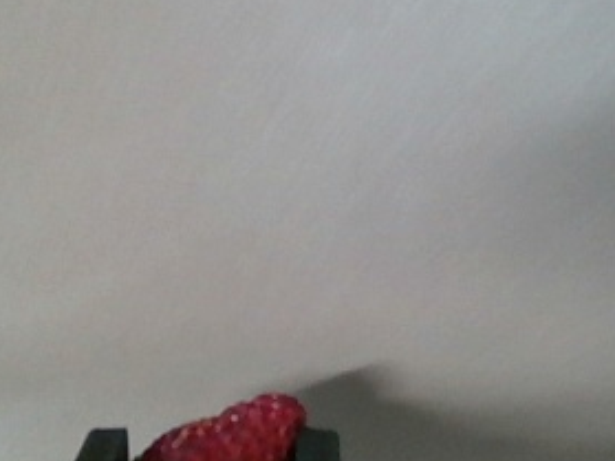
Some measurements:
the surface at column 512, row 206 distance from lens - 161 millimeters
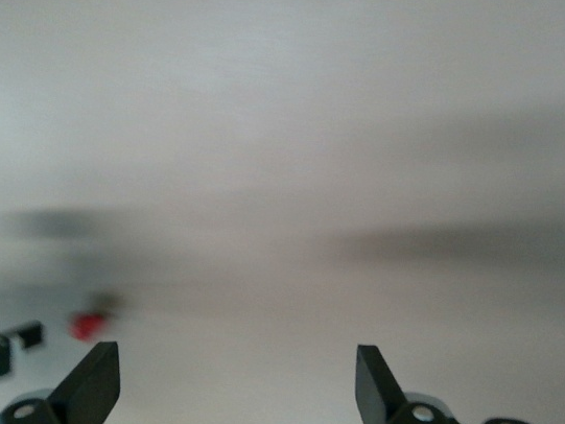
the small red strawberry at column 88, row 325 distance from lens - 427 millimeters
